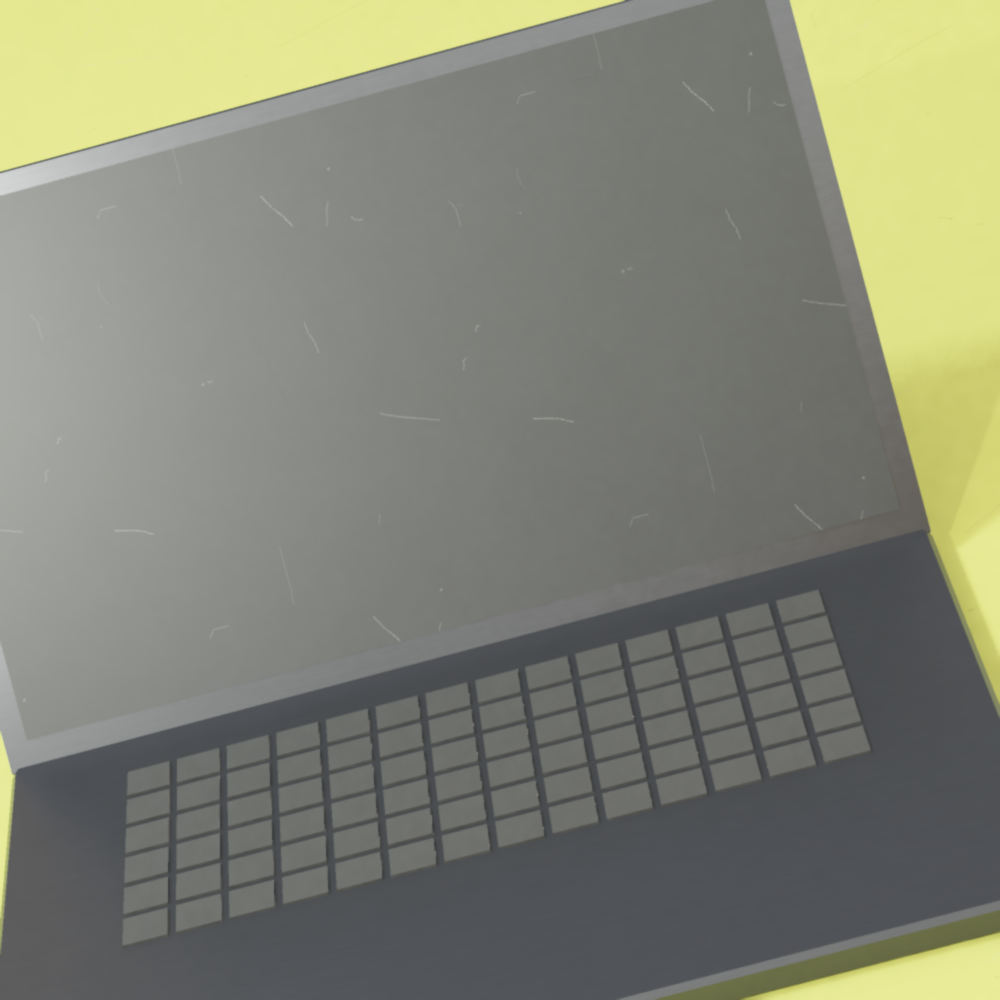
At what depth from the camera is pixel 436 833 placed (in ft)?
3.913

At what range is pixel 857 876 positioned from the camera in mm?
1109

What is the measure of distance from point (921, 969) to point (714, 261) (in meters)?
0.317

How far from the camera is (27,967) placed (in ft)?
3.890

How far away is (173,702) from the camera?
1299 mm

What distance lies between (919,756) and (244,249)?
326mm

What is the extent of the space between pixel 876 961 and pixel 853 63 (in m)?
0.725

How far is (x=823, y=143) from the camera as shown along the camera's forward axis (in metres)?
1.283

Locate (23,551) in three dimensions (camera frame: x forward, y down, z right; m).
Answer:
(1.300, 0.019, -0.179)

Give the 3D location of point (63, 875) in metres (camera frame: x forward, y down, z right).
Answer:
(1.230, 0.133, -0.155)

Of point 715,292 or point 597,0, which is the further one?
point 597,0

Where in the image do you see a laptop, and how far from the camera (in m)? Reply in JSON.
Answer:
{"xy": [474, 545], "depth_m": 1.292}

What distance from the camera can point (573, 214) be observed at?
1.287m

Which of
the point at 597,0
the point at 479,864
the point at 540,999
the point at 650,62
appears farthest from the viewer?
the point at 597,0

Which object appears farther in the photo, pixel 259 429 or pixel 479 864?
pixel 259 429

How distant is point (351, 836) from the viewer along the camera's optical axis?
3.946 ft

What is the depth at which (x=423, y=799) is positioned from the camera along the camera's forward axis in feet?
3.974

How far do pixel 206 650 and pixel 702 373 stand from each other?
0.697ft
